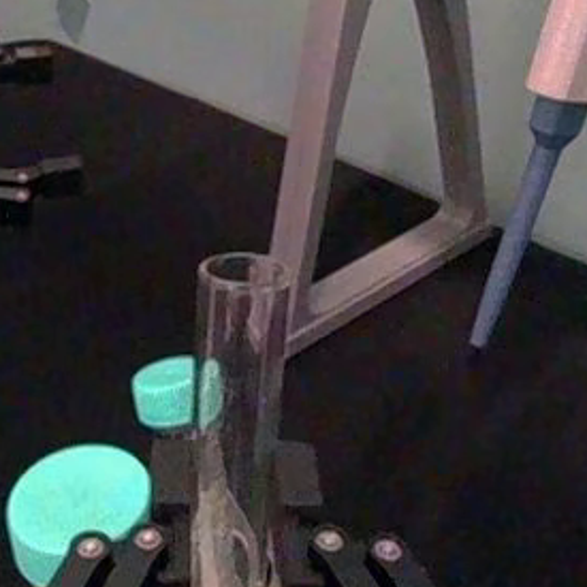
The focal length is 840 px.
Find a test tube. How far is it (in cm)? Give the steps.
Position in the image: (248, 383)
Endpoints: (195, 443), (274, 446)
Size in the image = √((274 - 195)² + (446 - 443)²) = 79 px
True size ≈ 1.4 cm
Depth = focal length · true size / size in the image = 840 · 1.4 / 79 = 14.9 cm
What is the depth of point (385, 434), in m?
0.37
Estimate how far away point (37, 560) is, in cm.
18.3
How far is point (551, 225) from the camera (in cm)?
47.6
